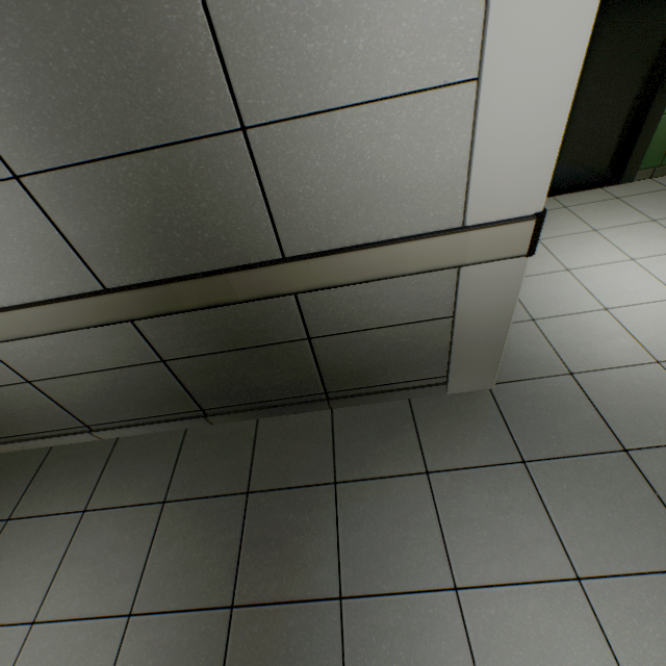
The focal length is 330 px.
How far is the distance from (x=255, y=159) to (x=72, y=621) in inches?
88.1

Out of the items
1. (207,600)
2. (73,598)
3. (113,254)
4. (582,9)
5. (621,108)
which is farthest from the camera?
(621,108)

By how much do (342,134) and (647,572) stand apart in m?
2.08

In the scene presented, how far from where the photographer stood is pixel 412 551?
1552 millimetres

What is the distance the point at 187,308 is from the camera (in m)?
1.52

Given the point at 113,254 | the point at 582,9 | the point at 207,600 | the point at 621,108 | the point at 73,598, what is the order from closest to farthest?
the point at 582,9
the point at 113,254
the point at 207,600
the point at 73,598
the point at 621,108

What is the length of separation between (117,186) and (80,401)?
4.88 ft

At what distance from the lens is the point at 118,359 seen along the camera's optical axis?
5.90 feet

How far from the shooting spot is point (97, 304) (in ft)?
4.86

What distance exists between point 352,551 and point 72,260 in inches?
70.6

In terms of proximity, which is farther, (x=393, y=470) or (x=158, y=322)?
(x=393, y=470)

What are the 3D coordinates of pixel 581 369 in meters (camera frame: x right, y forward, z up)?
(1.54, 2.07, -0.23)

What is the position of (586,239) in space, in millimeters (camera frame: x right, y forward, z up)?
(2262, 2973, 831)

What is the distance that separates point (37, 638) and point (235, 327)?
1.71 metres

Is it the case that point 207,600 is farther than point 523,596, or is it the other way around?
point 207,600

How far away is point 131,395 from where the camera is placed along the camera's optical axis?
2.02m

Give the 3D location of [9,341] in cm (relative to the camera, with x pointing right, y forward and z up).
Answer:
(-163, 168, -4)

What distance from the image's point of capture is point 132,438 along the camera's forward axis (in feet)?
7.48

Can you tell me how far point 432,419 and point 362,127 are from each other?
1.58 m

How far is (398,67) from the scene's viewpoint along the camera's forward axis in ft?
3.22

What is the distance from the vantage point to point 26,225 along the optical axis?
1.27m

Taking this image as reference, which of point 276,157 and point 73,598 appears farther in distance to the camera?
point 73,598

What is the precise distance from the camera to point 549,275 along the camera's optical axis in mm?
2727
